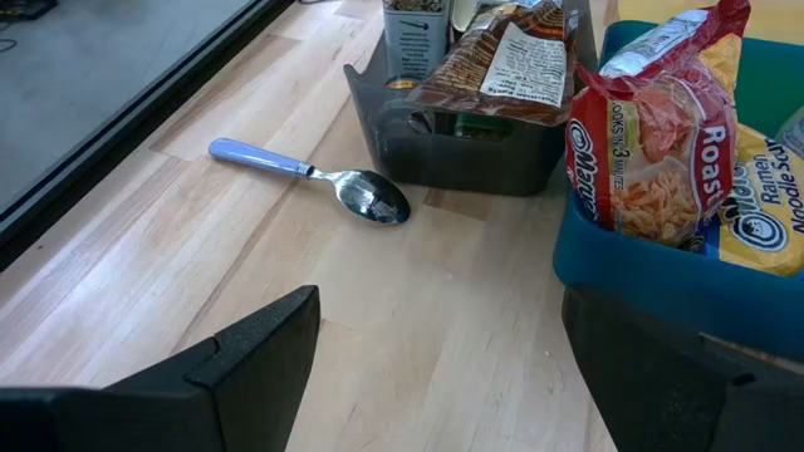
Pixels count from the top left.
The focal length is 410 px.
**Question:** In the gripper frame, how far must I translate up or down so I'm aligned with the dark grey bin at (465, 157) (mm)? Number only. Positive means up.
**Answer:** +13

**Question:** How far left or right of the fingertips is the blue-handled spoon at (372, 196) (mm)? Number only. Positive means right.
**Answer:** -32

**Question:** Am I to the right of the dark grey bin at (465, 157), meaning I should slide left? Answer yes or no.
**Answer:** no

